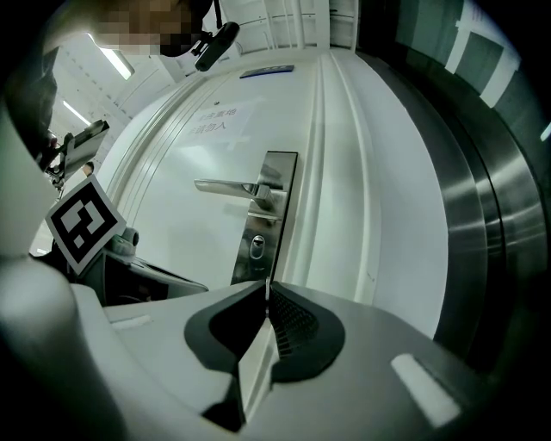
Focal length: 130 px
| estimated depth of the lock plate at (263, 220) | 22.0 centimetres |
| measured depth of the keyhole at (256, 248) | 20.9 centimetres |
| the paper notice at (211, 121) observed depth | 38.3 centimetres |
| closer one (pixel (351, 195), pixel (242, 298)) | pixel (242, 298) |
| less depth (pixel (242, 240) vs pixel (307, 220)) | pixel (307, 220) |
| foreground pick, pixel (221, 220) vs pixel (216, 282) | pixel (216, 282) |
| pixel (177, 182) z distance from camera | 31.6 centimetres |
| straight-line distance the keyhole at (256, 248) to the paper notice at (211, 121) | 48.3 centimetres |
